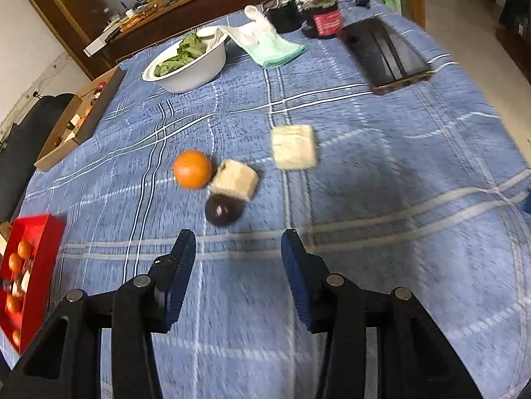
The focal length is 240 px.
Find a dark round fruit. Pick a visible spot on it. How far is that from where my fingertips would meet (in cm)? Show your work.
Where the fingertips would meet: pixel (240, 238), depth ≈ 12.9 cm
Dark round fruit: pixel (224, 209), depth ≈ 16.8 cm
Ahead = object depth − fingertip depth = 16.8 − 12.9 = 3.9 cm
Right of the fingertips ≈ -1.1 cm
Down from the fingertips ≈ -1.0 cm
Distance = √(ahead² + right² + down²) = √(3.9² + (-1.1)² + (-1.0)²) = 4.2 cm
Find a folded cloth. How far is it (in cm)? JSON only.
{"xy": [270, 50], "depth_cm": 28.3}
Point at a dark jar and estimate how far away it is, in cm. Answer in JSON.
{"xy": [323, 19], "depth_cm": 26.4}
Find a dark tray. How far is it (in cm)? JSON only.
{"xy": [385, 53], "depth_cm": 20.0}
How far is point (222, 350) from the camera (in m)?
0.123
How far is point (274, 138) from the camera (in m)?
0.168
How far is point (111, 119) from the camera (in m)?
0.409
